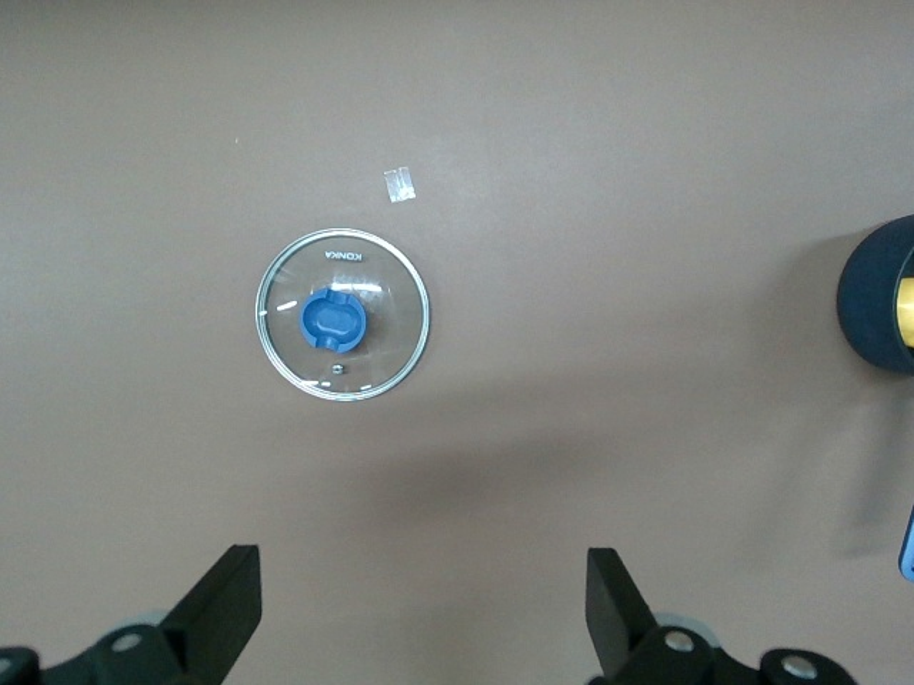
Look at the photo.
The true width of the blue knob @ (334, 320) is 62 millimetres.
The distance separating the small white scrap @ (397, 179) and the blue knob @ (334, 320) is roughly 152 millimetres.
